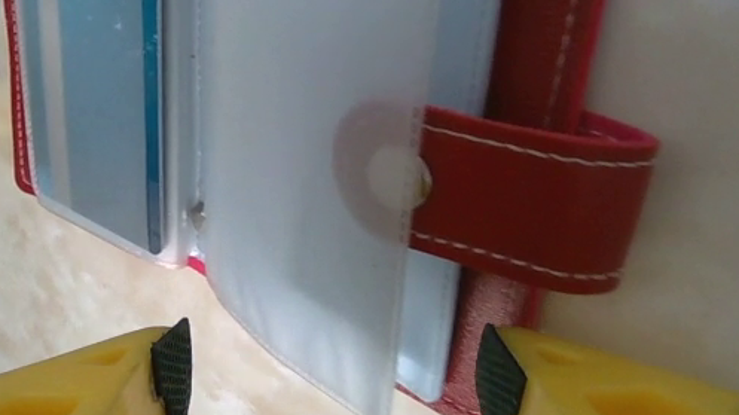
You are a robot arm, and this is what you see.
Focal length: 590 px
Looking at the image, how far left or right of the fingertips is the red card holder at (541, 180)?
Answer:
Right 2.7cm
